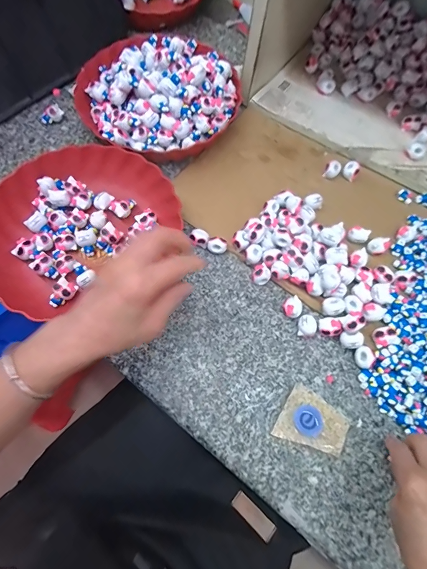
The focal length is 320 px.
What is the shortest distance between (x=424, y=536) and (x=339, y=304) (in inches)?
8.63

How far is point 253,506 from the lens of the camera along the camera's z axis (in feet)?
1.42

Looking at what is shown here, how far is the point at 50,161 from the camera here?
0.43m

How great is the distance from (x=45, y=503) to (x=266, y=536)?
0.28 meters

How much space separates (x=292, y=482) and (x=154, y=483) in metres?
0.20

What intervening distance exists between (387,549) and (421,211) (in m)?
0.41

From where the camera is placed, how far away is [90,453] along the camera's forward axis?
0.44 m

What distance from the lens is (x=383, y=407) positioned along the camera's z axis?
0.37 m

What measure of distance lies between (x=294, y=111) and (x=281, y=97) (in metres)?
0.03

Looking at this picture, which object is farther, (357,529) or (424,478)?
(357,529)

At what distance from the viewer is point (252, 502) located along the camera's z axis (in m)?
0.43

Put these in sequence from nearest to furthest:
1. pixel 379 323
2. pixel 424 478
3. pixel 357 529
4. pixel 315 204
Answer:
pixel 424 478
pixel 357 529
pixel 379 323
pixel 315 204

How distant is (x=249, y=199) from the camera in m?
0.48

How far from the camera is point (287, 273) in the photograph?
1.329ft

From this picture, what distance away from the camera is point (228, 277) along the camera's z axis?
1.404ft

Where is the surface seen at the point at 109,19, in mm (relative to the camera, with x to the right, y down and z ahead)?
(-172, -438, 522)

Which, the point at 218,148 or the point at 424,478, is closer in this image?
the point at 424,478

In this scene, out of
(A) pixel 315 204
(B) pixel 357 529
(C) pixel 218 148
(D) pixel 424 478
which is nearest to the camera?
(D) pixel 424 478

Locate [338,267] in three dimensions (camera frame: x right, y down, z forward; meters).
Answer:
(0.157, -0.022, 0.408)

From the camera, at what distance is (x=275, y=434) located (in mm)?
355

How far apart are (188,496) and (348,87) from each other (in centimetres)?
67.4

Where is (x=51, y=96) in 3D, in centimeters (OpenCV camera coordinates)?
(-27.3, -31.7, 53.1)
